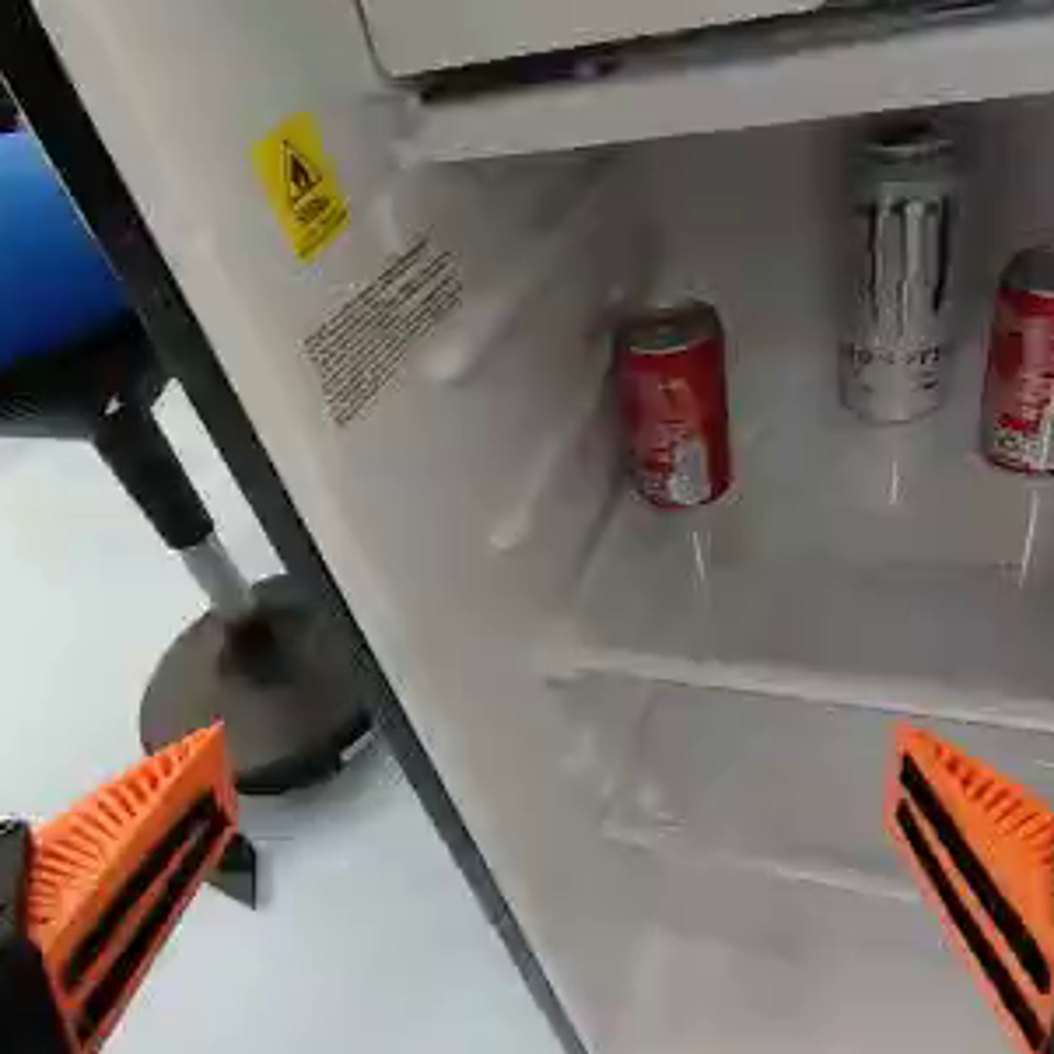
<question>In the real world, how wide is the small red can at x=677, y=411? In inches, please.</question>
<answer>2.2 inches</answer>
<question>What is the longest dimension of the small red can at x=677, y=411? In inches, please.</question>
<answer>4.2 inches</answer>
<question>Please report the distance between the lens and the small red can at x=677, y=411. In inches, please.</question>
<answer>16.9 inches</answer>
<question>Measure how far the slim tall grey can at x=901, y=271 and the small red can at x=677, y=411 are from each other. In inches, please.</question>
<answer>5.3 inches</answer>
